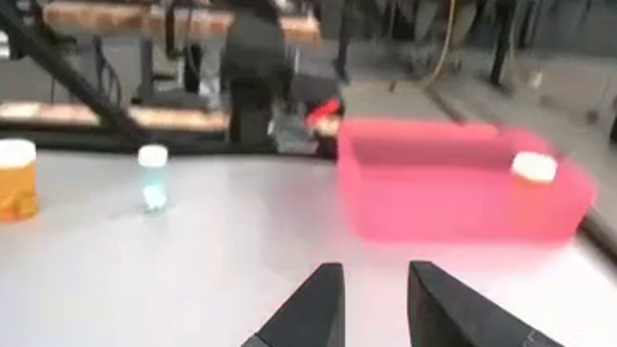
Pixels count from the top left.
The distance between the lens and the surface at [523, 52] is 3.916 meters.
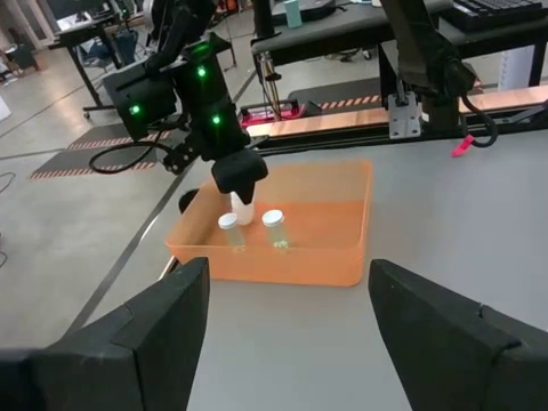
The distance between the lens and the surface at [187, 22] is 0.356 meters.
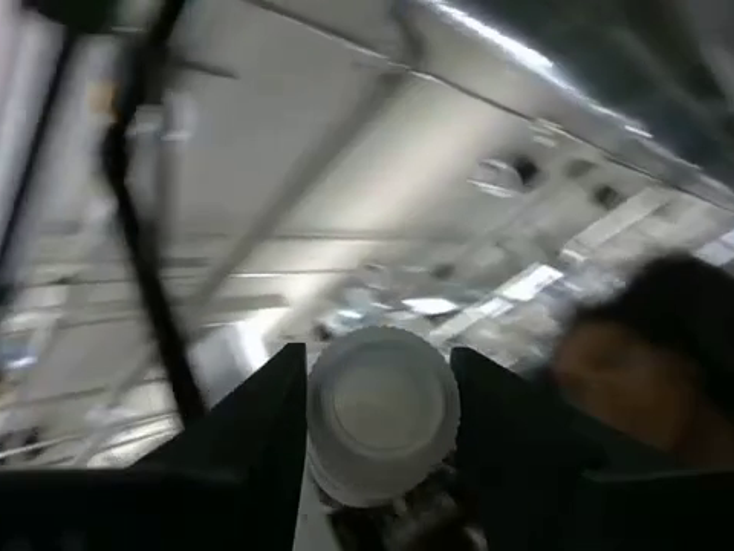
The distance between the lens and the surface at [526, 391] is 0.083 meters.
